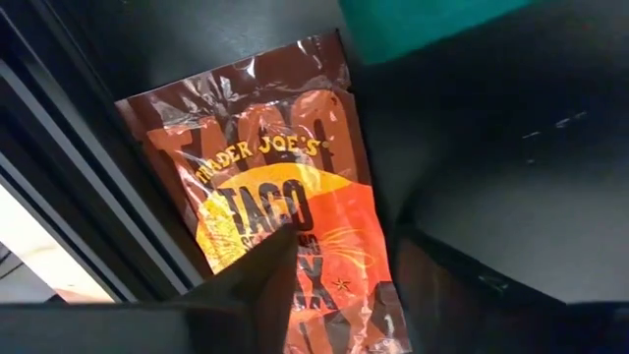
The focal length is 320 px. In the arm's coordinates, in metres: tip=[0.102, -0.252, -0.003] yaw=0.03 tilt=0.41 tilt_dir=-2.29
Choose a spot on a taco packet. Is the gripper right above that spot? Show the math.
Taco packet: pixel (329, 214)
Going straight down, the gripper lands at: (346, 235)
Offset right in the picture ≈ -0.007 m
Offset up in the picture ≈ 0.006 m
Picture right, in the arm's axes = (cos(yaw), sin(yaw)) = (cos(0.03), sin(0.03)) = (1.000, 0.030)
Picture up, in the arm's axes = (-sin(yaw), cos(yaw)) = (-0.030, 1.000)
Move = offset right * picture right + offset up * picture up = -0.007 * (1.000, 0.030) + 0.006 * (-0.030, 1.000) = (-0.007, 0.006) m
New position = tip + move = (0.102, -0.252) + (-0.007, 0.006) = (0.095, -0.246) m
Distance to move = sqrt((-0.007)^2 + 0.006^2) = 0.009 m
Lined up (within 0.02 m)? 0.009 < 0.02, so yes
